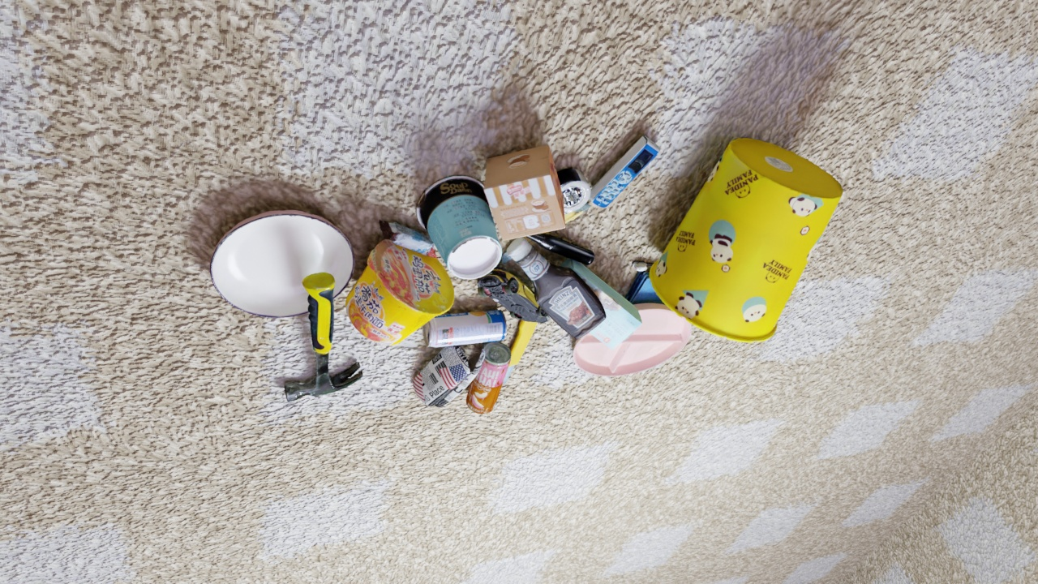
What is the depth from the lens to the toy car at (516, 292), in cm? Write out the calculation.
Edges: (483, 276), (547, 320)
Real size across the line of sight ≈ 12.8 cm
Size in pixels = √((547 - 483)² + (320 - 276)²) = 78 px
Focal length ≈ 740 px
Distance = focal length · real size / size in pixels = 740 · 12.8 / 78 = 121.4 cm
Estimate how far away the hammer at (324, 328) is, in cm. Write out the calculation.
Edges: (322, 272), (322, 394)
Real size across the line of sight ≈ 18.8 cm
Size in pixels = 394 - 272 = 122 px
Distance = focal length · real size / size in pixels = 740 · 18.8 / 122 = 114.0 cm
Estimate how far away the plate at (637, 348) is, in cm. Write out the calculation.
Edges: (585, 371), (679, 315)
Real size across the line of sight ≈ 20.8 cm
Size in pixels = √((679 - 585)² + (371 - 315)²) = 109 px
Distance = focal length · real size / size in pixels = 740 · 20.8 / 109 = 141.2 cm
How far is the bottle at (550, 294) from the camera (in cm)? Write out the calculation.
Edges: (510, 242), (595, 326)
Real size across the line of sight ≈ 19.1 cm
Size in pixels = √((595 - 510)² + (326 - 242)²) = 120 px
Distance = focal length · real size / size in pixels = 740 · 19.1 / 120 = 117.8 cm
